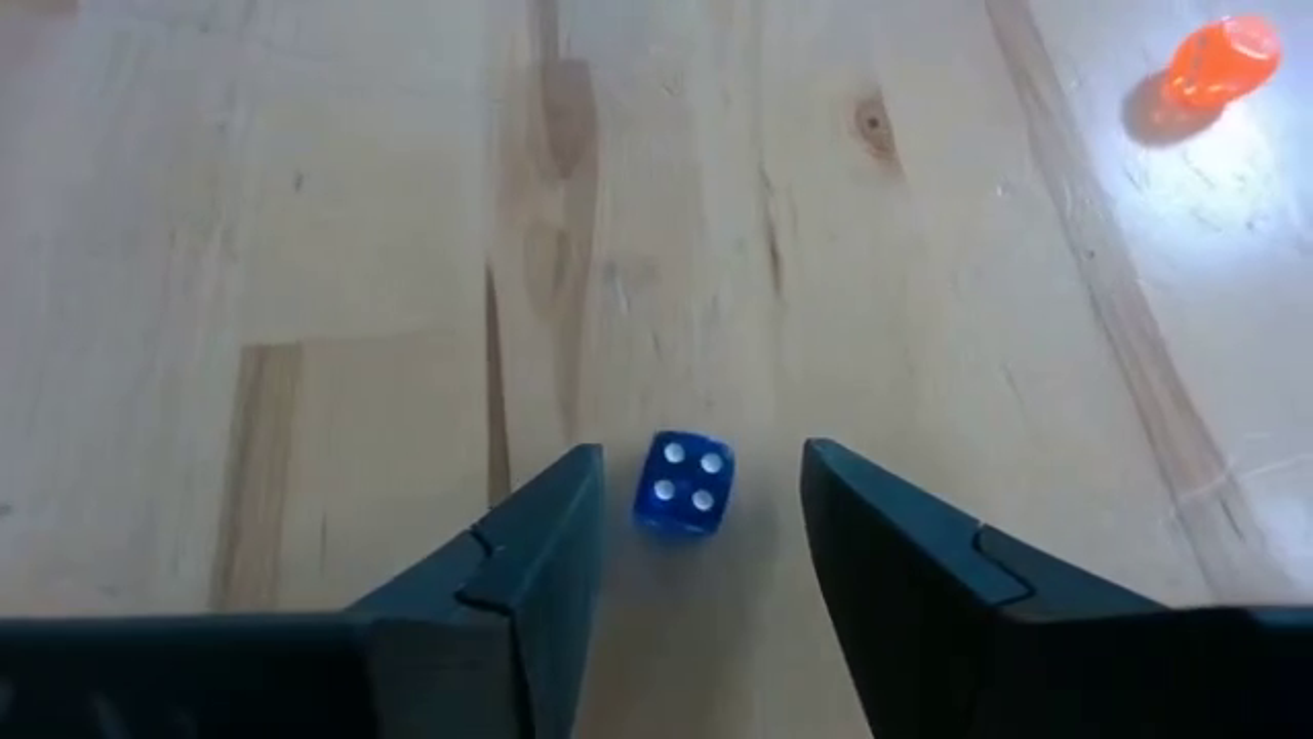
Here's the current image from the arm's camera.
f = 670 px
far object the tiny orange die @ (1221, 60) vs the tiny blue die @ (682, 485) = The tiny orange die.
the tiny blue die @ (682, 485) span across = 13 millimetres.
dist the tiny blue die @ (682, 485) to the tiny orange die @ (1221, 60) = 156 millimetres.
